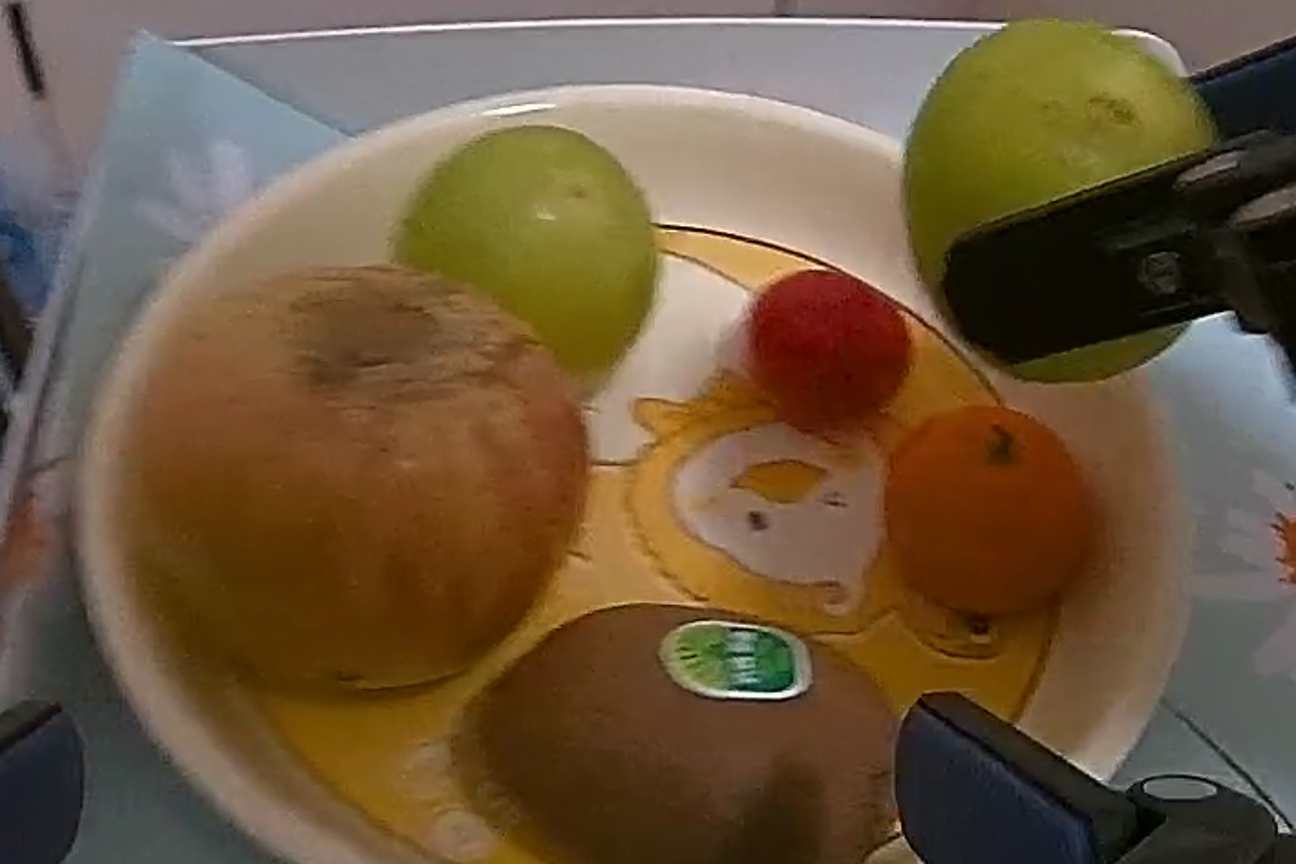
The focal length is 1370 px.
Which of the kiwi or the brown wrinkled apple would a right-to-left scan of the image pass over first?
The kiwi
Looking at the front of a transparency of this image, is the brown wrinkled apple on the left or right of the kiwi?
Left
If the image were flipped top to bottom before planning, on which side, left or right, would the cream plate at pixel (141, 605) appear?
Left
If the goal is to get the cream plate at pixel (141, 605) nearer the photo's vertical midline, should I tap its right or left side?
Left
